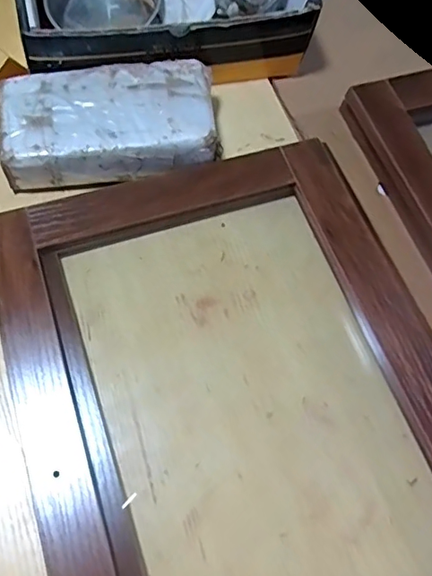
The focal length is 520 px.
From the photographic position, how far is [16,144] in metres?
0.47

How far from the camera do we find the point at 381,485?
443 millimetres

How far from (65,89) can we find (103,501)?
37.3 cm

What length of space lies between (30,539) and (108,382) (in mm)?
132

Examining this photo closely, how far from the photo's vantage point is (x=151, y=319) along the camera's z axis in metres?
0.47

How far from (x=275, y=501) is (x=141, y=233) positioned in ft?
0.87

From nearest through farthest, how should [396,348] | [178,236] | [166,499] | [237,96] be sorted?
[166,499], [396,348], [178,236], [237,96]

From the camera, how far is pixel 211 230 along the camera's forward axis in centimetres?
51.5

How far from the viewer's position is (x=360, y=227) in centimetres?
50.2

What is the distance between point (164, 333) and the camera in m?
0.47

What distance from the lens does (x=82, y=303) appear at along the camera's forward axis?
0.47m

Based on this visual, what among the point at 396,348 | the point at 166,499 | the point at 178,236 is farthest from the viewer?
the point at 178,236

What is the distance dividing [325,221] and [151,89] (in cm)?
21.3

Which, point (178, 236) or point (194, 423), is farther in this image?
point (178, 236)

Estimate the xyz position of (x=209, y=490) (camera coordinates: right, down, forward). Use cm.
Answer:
(-0.6, 16.1, 42.1)

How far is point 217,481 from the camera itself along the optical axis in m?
0.42

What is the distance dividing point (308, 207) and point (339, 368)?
0.15 meters

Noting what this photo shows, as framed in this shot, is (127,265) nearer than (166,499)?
No

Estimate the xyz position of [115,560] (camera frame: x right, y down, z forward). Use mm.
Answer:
(-75, 200, 383)

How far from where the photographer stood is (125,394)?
0.44 metres

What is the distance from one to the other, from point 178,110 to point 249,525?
371 mm

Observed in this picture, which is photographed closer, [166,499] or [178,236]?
[166,499]

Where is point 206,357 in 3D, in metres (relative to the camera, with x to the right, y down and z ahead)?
(-0.009, 0.062, 0.465)
